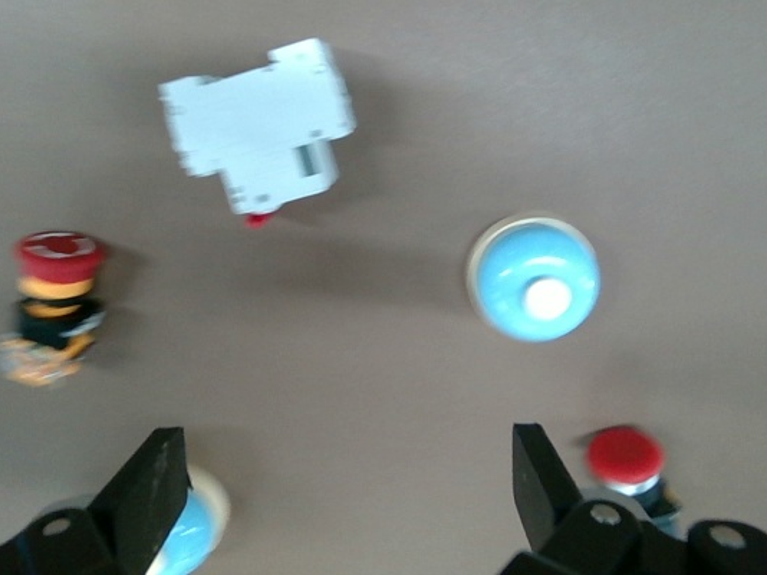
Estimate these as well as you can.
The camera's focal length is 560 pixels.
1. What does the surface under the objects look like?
A plain greyish-beige surface
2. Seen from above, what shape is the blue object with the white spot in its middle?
Round
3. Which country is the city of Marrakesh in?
Morocco
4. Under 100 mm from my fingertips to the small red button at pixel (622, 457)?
no
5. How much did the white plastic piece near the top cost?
Can't tell from the photo
